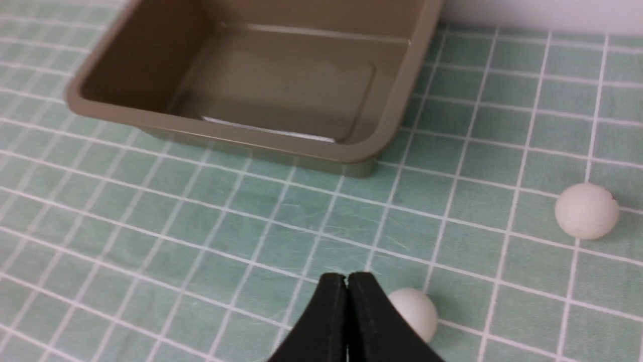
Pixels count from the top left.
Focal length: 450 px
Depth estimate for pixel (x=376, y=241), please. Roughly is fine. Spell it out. thirty-six centimetres
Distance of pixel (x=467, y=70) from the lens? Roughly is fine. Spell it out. forty-one centimetres
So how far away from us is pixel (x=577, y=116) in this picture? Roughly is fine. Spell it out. thirty-seven centimetres
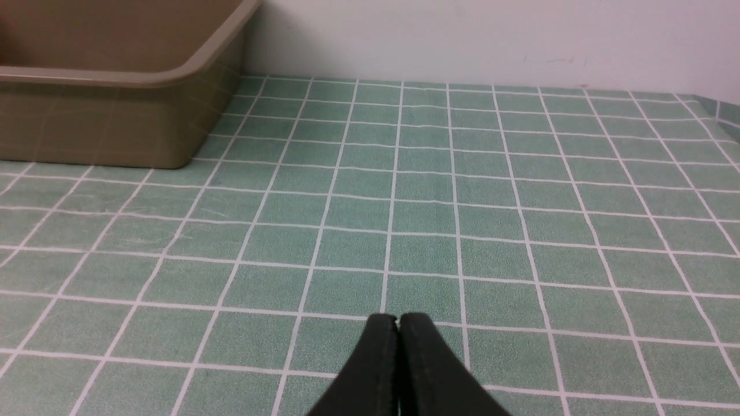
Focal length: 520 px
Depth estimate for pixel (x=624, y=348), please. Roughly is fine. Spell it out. thirty centimetres
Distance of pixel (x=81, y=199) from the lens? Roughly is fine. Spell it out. thirty-nine centimetres
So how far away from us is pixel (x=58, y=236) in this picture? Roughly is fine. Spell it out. thirty-six centimetres
